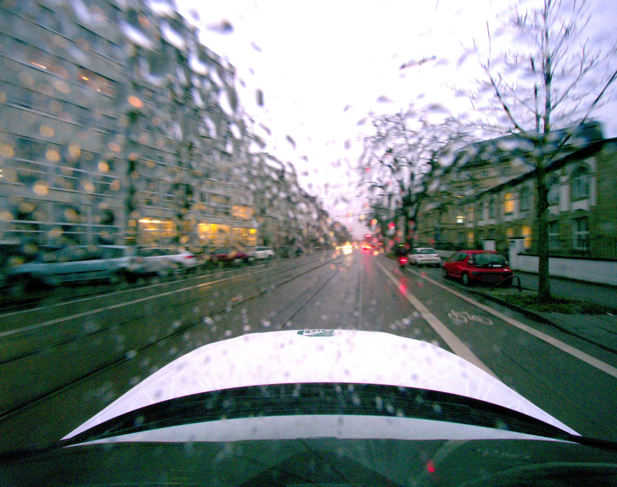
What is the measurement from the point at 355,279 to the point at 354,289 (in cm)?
227

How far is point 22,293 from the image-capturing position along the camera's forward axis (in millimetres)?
7373

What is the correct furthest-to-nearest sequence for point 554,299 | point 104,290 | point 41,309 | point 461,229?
point 461,229 > point 104,290 > point 554,299 > point 41,309

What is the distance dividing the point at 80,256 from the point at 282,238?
1645 inches

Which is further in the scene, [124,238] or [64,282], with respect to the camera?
[124,238]

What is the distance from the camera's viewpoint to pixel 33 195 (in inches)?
561

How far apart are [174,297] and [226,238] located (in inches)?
991

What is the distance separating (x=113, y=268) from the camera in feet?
30.1

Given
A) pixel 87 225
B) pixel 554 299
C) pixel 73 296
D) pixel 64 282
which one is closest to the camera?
pixel 554 299

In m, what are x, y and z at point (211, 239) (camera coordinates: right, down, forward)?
(-12.80, -0.37, 29.17)

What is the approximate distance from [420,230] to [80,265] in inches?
2505

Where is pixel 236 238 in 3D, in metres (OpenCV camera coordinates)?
(-11.87, -0.59, 36.17)

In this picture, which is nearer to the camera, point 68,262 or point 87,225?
point 68,262

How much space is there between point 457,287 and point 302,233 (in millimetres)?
50950

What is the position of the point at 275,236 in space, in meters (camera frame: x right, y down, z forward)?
(-7.56, -1.09, 46.44)

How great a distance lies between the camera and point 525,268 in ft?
41.8

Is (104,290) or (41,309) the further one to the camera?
(104,290)

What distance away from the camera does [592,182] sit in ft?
50.2

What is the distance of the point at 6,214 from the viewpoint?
44.3 ft

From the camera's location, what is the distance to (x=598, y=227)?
48.7 ft

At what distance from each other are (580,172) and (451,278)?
15093mm

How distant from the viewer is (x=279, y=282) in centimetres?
916

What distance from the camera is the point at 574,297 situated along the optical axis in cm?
665
